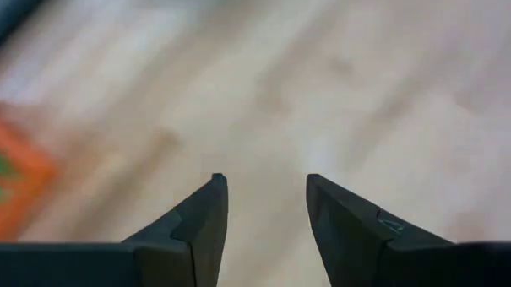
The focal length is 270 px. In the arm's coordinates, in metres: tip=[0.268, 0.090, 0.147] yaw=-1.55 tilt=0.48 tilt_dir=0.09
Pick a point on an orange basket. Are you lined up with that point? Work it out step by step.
Orange basket: pixel (5, 213)
Where the gripper would land: (260, 178)
Offset right in the image: about -0.233 m
Offset up in the image: about -0.031 m
Image right, in the arm's axes = (cos(yaw), sin(yaw)) = (cos(-1.55), sin(-1.55)) = (0.021, -1.000)
Image up, in the arm's axes = (-sin(yaw), cos(yaw)) = (1.000, 0.021)
Move = offset right * image right + offset up * image up = -0.233 * (0.021, -1.000) + (-0.031) * (1.000, 0.021) = (-0.036, 0.232) m
New position = tip + move = (0.268, 0.090) + (-0.036, 0.232) = (0.232, 0.322) m
Length of the move = sqrt((-0.036)^2 + 0.232^2) = 0.235 m
Lined up (within 0.02 m)? 0.235 >= 0.02, so no
